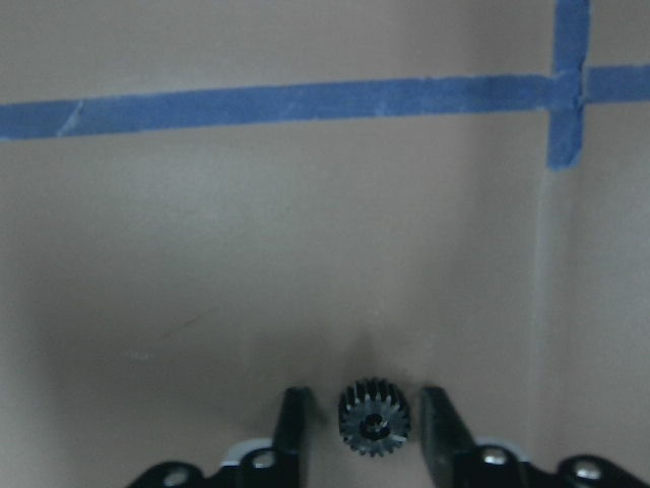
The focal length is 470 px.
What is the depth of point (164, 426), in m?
0.155
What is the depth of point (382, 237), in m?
0.141
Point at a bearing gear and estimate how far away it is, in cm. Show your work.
Location: (373, 417)
Opposite edges: (338, 417), (410, 417)
Span in the image = 410 - 338 = 72 px
Actual span ≈ 2.3 cm
Depth = focal length × actual span / span in the image = 470 × 2.3 / 72 = 15.0 cm
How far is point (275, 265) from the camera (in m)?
0.143
